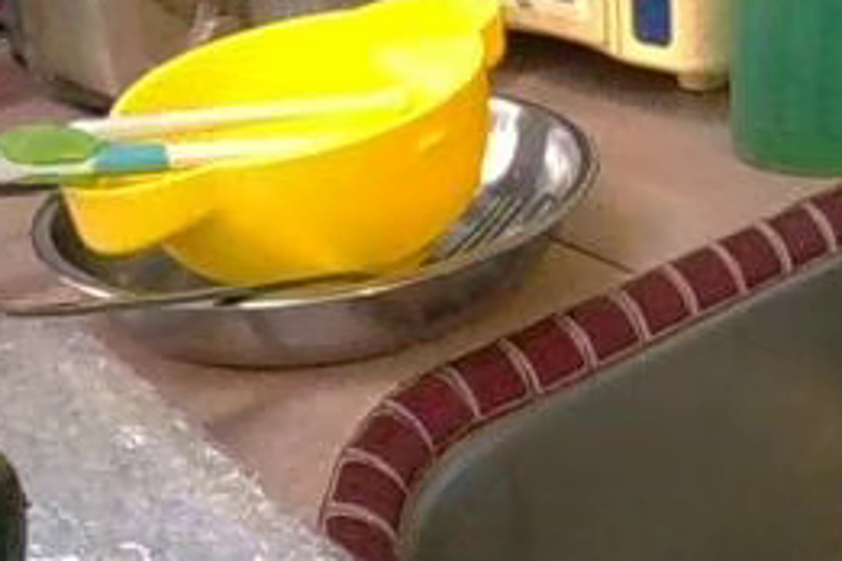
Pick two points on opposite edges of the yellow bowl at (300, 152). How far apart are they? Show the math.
Physical span ≈ 11.1 cm
Edge pixels: (69, 206), (487, 110)
Span in pixels = √((487 - 69)² + (206 - 110)²) = 429 px
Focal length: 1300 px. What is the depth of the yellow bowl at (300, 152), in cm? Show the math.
Depth = focal length · physical span / span in pixels = 1300 · 11.1 / 429 = 33.6 cm
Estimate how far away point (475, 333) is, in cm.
34.7
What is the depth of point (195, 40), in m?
0.517
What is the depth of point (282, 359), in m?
0.336
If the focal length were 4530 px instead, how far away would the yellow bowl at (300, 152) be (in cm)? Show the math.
Depth = focal length · physical span / span in pixels = 4530 · 11.1 / 429 = 117.2 cm
